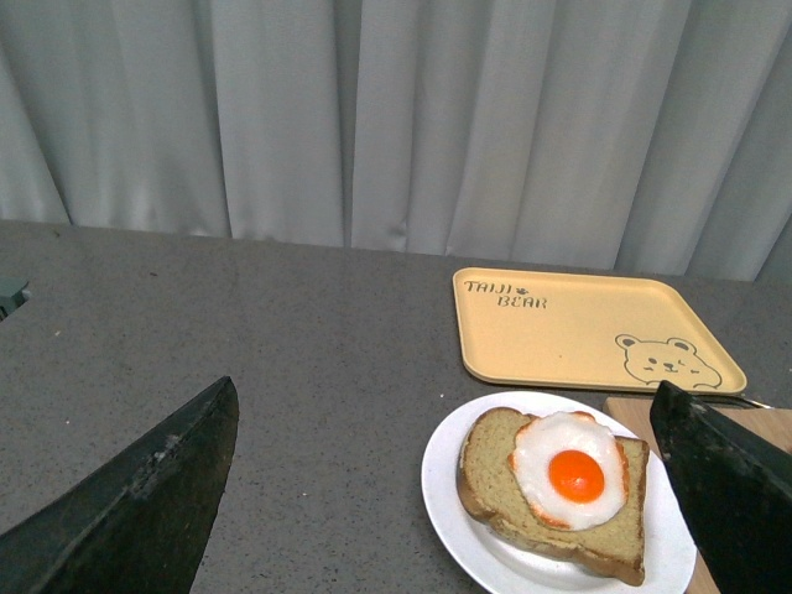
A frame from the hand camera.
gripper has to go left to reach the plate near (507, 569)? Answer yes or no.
No.
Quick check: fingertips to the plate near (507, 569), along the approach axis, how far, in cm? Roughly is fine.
12 cm.
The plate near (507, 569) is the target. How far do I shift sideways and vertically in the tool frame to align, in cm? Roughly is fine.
7 cm right, then 25 cm down.
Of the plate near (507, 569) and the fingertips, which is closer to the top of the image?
The fingertips.
